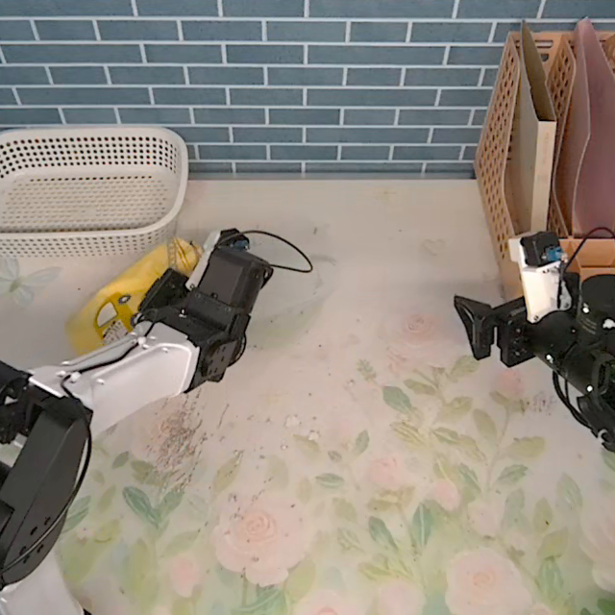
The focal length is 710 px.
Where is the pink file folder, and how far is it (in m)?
(598, 128), 0.937 m
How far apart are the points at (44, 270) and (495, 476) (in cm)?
72.2
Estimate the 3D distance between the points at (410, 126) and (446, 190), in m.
0.13
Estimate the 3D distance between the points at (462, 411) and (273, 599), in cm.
34.1
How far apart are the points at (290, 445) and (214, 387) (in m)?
0.13
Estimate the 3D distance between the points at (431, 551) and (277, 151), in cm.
68.4
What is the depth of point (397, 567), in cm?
82.8
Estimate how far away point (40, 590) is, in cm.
57.0
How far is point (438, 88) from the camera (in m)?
1.14
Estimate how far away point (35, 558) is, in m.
0.49
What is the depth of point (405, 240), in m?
1.15
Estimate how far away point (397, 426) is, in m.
0.94
